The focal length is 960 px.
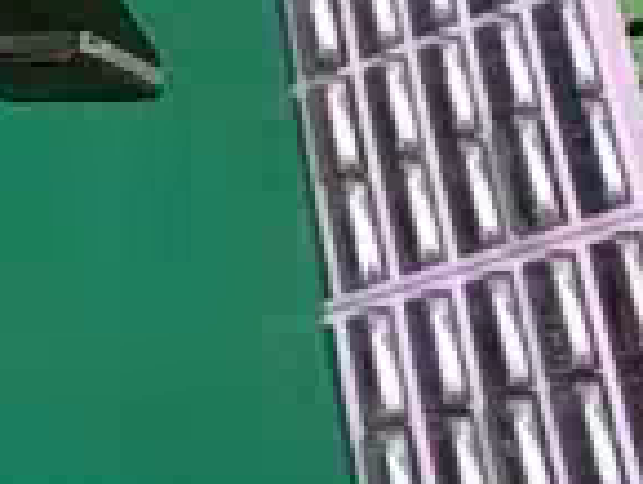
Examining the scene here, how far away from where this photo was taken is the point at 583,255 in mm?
561

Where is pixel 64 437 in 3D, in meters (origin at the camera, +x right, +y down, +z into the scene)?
(-0.104, 0.083, 0.436)

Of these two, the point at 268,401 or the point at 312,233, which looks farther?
the point at 312,233

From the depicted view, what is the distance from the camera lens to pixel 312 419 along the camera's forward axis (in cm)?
59.8

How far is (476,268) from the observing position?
598 mm

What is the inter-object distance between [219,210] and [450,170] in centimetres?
14.7

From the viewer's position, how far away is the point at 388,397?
60.5 centimetres

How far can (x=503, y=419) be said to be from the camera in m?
0.564

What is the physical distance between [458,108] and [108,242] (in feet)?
0.803

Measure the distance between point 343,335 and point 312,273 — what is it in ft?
0.155

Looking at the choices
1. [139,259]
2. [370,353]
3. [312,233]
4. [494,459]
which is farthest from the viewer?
[312,233]

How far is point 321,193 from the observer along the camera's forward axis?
669mm

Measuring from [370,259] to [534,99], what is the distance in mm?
148

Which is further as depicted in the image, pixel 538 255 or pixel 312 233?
pixel 312 233

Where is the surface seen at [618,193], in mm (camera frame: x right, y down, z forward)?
(179, -31, 565)

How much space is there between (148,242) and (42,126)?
0.076 meters

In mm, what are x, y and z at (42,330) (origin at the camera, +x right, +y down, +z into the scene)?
(-113, 39, 444)

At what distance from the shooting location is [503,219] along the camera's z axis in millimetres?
597

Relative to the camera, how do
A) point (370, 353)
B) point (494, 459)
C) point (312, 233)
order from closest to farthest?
point (494, 459), point (370, 353), point (312, 233)

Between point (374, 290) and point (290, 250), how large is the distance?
0.059 m

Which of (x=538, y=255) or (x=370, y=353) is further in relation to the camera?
(x=370, y=353)

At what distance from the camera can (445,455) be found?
0.577 meters

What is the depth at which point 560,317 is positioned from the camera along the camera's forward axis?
0.561 m
